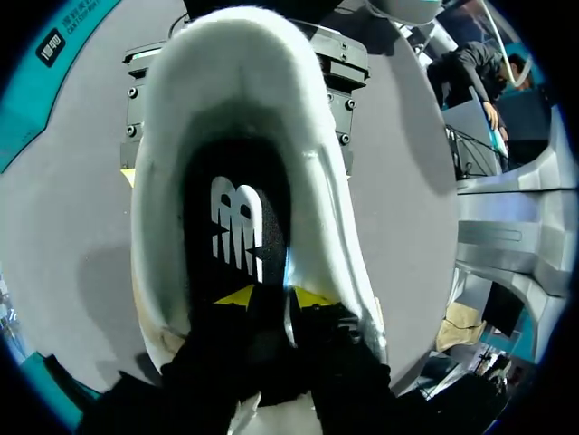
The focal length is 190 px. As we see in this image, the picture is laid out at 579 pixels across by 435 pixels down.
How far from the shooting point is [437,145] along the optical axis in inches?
7.99

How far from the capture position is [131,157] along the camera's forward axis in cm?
6.9

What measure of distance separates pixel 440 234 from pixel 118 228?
37.1 centimetres

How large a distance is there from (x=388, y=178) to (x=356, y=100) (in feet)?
0.294

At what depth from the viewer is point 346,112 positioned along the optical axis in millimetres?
88

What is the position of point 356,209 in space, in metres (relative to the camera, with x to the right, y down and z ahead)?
(0.067, -0.006, 0.165)

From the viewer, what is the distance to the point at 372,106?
170 mm

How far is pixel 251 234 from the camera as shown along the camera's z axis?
0.099 metres

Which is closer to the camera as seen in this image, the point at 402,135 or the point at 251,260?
the point at 251,260

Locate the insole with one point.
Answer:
(236,227)

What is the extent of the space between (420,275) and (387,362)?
0.142 metres

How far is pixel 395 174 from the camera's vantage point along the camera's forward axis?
178mm

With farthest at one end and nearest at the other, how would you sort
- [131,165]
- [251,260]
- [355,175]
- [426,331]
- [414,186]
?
[426,331] → [414,186] → [355,175] → [251,260] → [131,165]

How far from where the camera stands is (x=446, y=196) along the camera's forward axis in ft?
0.684

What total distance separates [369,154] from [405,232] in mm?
96

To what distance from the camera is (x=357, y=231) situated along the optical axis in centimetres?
16.7

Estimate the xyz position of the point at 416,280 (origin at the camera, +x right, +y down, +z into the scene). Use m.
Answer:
(0.173, 0.082, 0.194)

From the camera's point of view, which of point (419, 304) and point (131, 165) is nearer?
point (131, 165)
